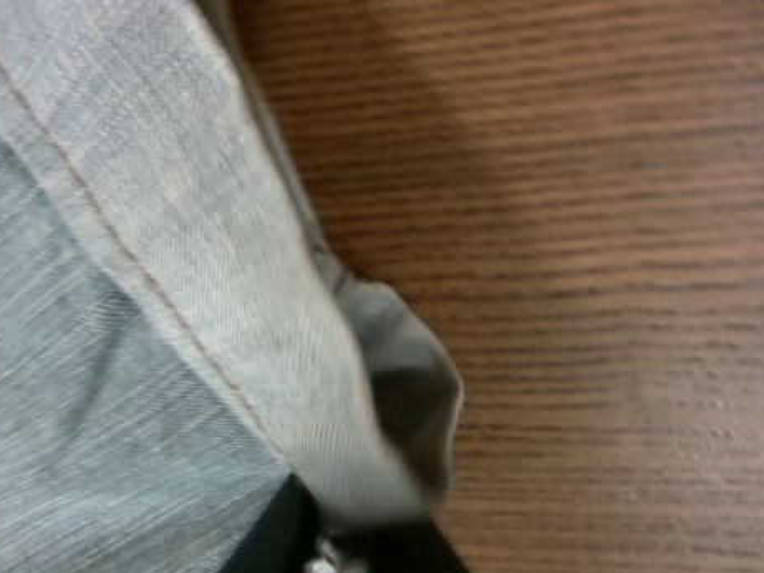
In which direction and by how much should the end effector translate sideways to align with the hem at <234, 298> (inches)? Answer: Left: 0.8 inches.
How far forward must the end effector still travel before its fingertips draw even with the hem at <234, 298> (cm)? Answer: 1.5 centimetres.
